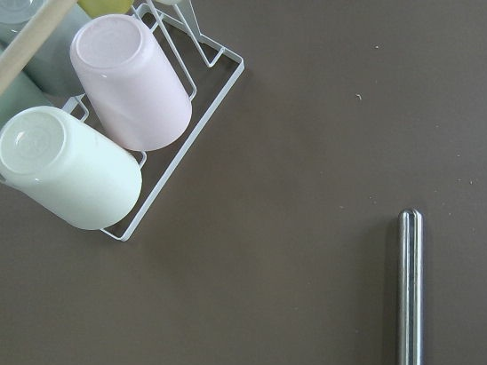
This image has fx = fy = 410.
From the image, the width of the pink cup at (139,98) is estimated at 6.3 cm.
